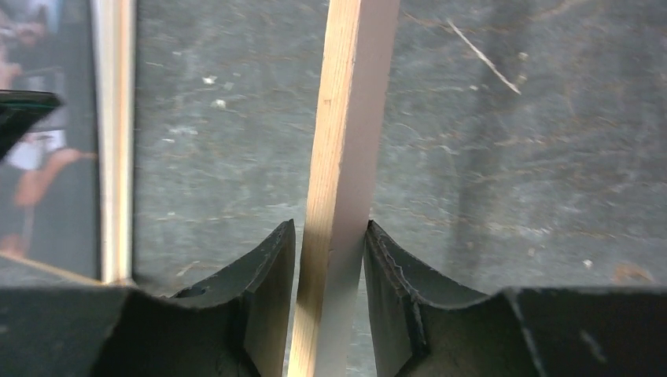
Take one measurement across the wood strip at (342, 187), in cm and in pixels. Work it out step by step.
True span ≈ 2.5 cm
Endpoints: (309, 183), (373, 192)
Apparent span = √((373 - 309)² + (192 - 183)²) = 65 px
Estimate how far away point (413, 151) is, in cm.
25.4
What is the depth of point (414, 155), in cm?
25.3
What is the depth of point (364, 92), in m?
0.122
